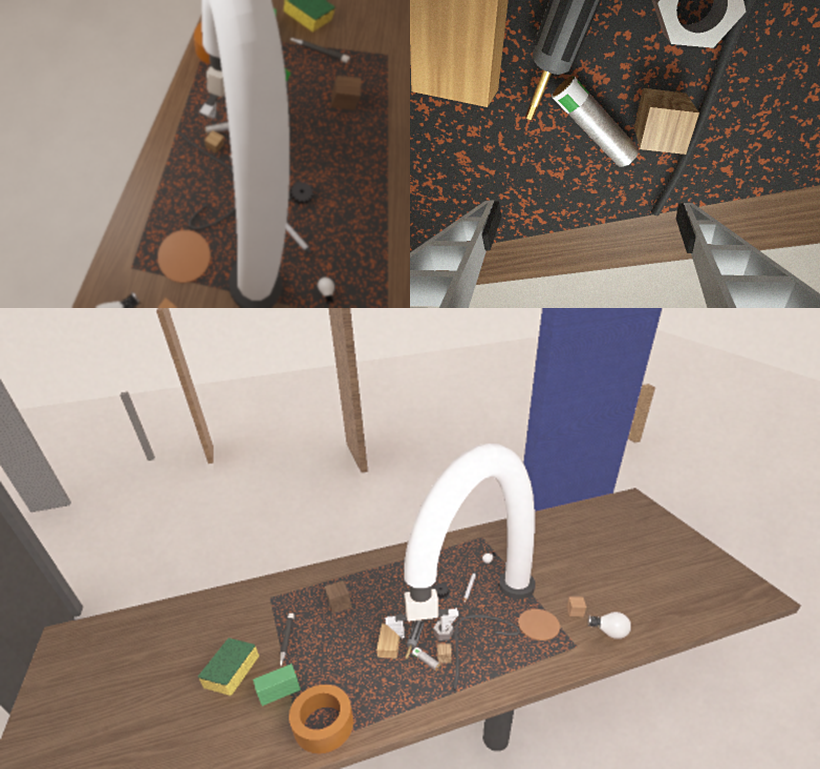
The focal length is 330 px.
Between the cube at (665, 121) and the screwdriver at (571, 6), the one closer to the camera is the screwdriver.
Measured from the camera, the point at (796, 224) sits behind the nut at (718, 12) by 108 mm.
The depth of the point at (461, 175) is 234 mm.
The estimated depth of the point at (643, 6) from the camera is 179 mm.
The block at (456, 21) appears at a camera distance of 152 mm.
